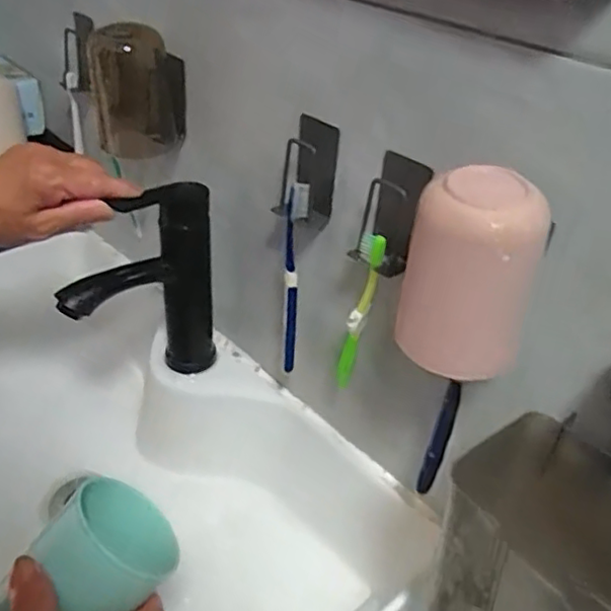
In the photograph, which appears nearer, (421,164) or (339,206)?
(421,164)

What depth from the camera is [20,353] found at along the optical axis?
78.2 centimetres

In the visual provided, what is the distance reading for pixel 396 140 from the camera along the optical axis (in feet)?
1.356

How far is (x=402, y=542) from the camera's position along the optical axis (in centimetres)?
54.7

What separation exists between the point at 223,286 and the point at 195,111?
0.176m

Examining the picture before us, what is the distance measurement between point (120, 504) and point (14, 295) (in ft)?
1.641

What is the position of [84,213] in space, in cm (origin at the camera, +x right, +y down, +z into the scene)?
(-16.4, -6.9, 47.8)

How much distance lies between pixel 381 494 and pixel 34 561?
29.2cm

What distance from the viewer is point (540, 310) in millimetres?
373

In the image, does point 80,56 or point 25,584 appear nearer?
point 25,584

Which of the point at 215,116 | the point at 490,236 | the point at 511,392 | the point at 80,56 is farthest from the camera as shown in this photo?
the point at 80,56

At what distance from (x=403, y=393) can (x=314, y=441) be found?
0.123 metres

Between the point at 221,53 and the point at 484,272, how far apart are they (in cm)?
31.5

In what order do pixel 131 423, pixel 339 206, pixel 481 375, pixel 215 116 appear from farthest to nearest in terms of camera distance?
pixel 131 423, pixel 215 116, pixel 339 206, pixel 481 375

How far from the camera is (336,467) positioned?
0.588 m

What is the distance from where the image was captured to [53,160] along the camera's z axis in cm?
46.1

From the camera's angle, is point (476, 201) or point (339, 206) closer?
point (476, 201)

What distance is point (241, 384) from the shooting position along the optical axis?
0.638 m

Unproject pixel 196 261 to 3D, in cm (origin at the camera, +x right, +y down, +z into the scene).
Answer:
(-9.7, -3.9, 57.2)

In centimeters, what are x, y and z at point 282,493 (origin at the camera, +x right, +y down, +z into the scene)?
(-2.2, 17.8, 62.4)

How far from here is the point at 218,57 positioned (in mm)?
524

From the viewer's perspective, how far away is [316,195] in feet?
1.622

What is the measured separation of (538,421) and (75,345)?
1.920 ft
